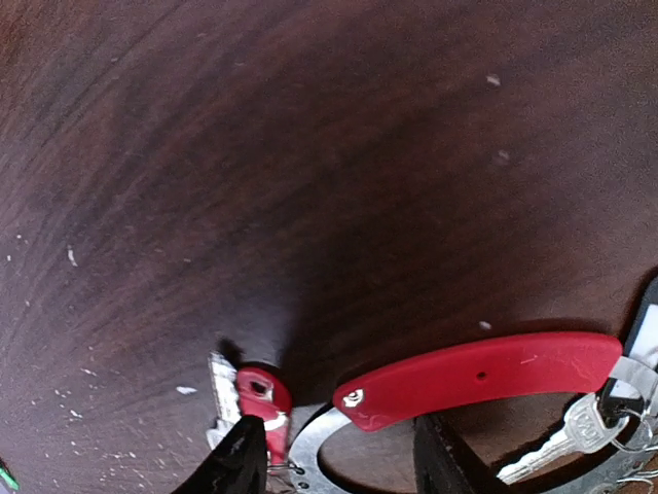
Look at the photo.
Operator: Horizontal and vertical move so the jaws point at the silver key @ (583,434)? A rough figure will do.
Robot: The planar move that aligns the end effector with the silver key @ (583,434) is 80 mm to the right and 3 mm down.
